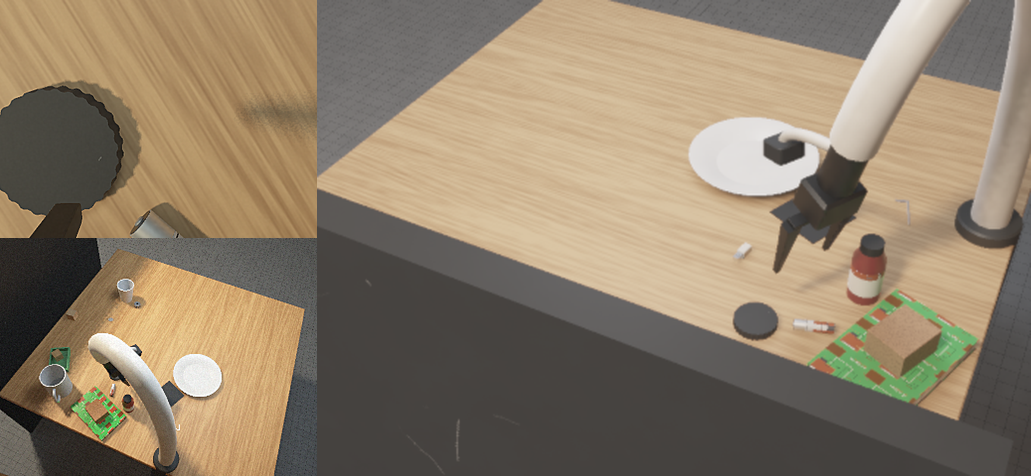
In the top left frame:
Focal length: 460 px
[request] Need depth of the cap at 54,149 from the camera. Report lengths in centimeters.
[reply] 20.0cm
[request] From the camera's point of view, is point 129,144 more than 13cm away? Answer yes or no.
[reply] yes
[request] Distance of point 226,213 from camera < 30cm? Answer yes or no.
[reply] yes
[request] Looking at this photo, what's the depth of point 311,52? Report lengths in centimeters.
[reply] 19.1cm
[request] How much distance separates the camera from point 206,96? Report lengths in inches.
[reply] 7.9in
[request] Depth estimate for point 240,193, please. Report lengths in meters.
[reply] 0.206m
